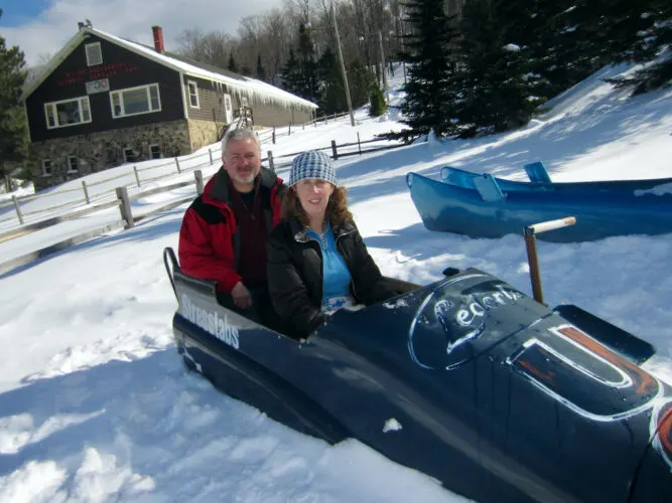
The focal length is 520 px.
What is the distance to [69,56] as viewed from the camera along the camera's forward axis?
26.0m

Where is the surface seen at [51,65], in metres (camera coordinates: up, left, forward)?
(9.45, 14.45, 26.23)

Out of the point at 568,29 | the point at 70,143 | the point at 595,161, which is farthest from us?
the point at 70,143

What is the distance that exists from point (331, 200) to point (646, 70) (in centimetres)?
1138

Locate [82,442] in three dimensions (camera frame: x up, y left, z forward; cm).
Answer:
(-104, 139, 282)

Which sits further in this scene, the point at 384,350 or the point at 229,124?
the point at 229,124

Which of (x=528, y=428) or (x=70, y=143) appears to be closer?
(x=528, y=428)

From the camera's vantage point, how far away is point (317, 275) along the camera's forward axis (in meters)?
2.78

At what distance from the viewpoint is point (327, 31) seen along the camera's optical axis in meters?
56.7

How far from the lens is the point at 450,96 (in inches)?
604

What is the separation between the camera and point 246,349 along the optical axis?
9.39ft

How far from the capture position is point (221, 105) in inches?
1131

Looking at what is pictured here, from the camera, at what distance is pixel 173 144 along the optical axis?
25367 millimetres

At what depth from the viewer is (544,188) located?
578cm

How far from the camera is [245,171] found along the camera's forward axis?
3495 millimetres

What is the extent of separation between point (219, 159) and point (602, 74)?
16.1 meters

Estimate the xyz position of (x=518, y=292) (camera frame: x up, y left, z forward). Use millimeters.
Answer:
(-183, -817, 2320)

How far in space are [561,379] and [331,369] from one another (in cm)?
95

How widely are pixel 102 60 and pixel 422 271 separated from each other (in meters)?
25.8

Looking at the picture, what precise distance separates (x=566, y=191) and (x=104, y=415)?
14.9 ft

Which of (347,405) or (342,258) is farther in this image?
(342,258)

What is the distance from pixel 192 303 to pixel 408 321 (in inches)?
71.2

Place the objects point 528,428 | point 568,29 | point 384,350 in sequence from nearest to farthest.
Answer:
1. point 528,428
2. point 384,350
3. point 568,29
